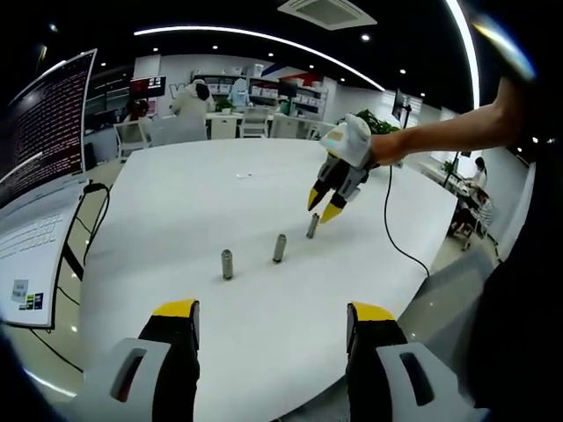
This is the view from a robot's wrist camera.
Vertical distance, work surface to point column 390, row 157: 208 mm
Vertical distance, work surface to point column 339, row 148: 201 mm
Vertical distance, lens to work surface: 248 mm
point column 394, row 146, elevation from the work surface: 231 mm
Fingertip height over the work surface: 135 mm
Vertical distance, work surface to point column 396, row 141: 240 mm
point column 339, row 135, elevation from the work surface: 221 mm
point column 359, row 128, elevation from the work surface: 240 mm
